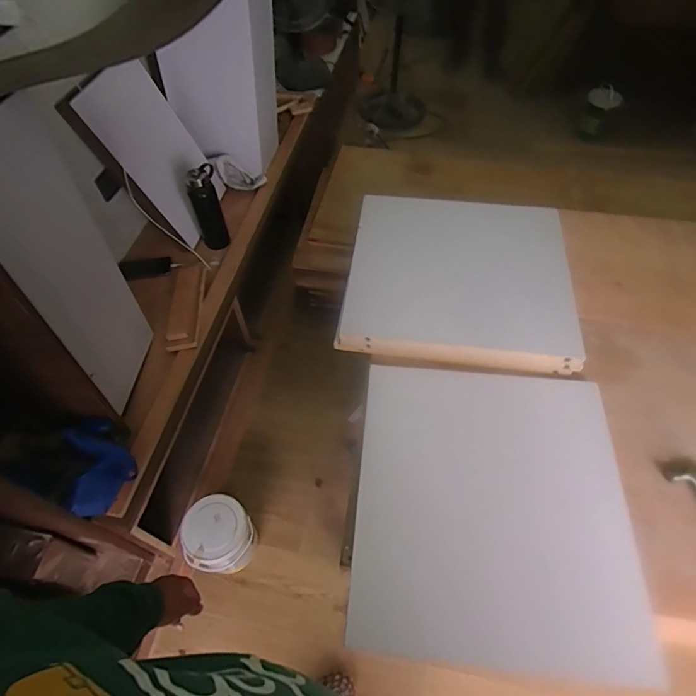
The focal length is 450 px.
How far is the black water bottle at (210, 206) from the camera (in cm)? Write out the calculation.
Endpoints: (198, 166), (218, 250)
Actual size ~ 29.1 cm
Apparent size = sqrt((218 - 198)**2 + (250 - 166)**2) = 86 px
Distance from the camera = focal length * actual size / apparent size = 450 * 29.1 / 86 = 152.3 cm
